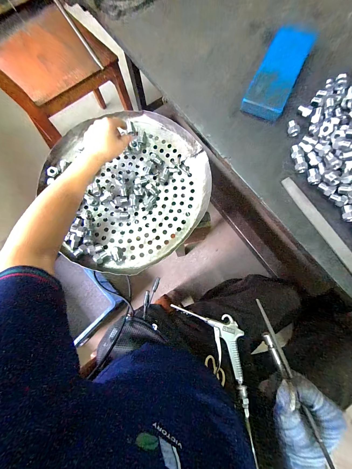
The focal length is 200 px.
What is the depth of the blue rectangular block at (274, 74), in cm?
47.0
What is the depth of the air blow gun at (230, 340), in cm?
45.2
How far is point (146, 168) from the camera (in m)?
0.45
